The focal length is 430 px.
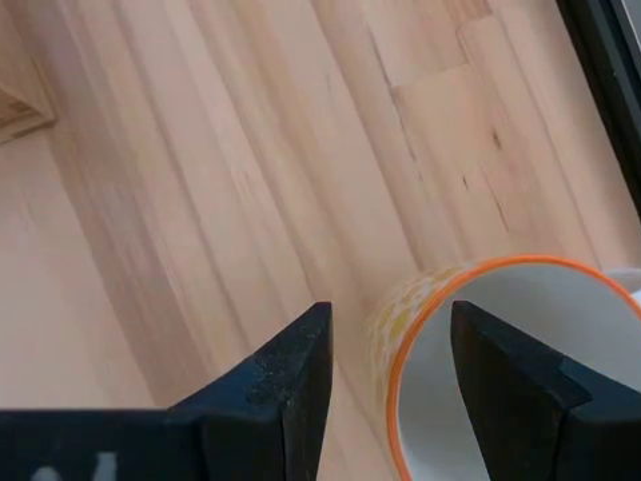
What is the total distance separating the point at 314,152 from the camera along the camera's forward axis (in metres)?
0.22

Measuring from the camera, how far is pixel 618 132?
0.730 feet

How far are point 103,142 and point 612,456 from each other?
225 mm

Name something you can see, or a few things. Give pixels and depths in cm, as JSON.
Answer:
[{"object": "yellow-patterned mug", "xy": [553, 305], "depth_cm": 13.8}]

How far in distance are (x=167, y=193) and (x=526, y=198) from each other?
18.2cm

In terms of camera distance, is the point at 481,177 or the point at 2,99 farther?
the point at 481,177

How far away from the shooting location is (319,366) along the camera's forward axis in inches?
3.21

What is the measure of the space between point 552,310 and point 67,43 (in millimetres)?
240

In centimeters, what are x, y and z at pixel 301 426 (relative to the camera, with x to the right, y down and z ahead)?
(-0.3, 2.9, 6.8)

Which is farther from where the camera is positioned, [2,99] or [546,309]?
[2,99]

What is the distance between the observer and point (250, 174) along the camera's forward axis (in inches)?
8.47

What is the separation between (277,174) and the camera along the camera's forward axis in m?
0.22

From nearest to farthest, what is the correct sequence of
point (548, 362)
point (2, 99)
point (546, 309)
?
point (548, 362), point (546, 309), point (2, 99)

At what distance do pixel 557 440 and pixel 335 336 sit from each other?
15.8cm

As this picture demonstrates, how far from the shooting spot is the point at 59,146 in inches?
8.30

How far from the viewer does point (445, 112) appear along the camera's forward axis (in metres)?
0.22

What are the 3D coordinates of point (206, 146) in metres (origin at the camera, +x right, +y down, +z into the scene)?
(-0.055, -0.046, 0.215)

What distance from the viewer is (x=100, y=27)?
215mm
